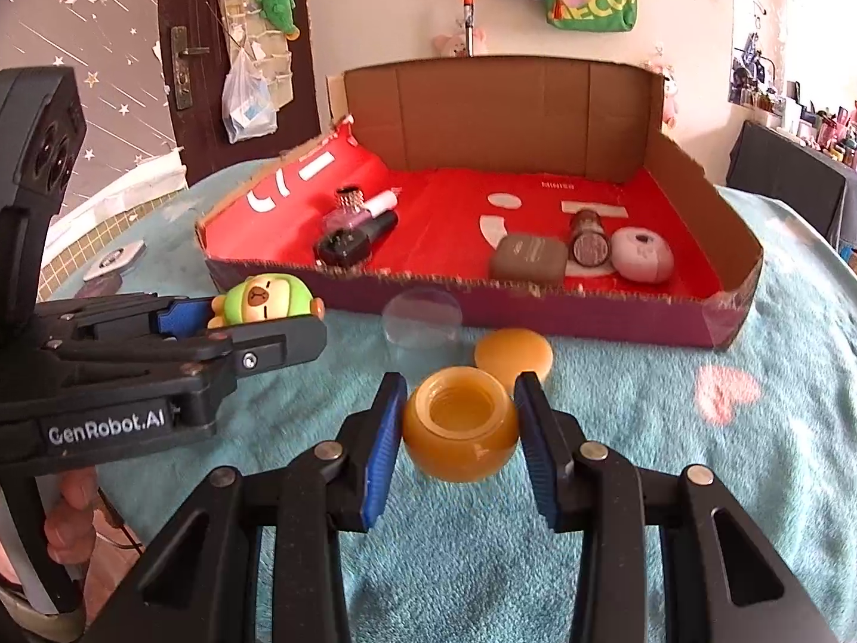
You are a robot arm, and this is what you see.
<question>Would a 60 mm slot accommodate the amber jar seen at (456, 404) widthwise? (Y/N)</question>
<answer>Y</answer>
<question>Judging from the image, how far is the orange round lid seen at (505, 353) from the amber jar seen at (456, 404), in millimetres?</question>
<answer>65 mm</answer>
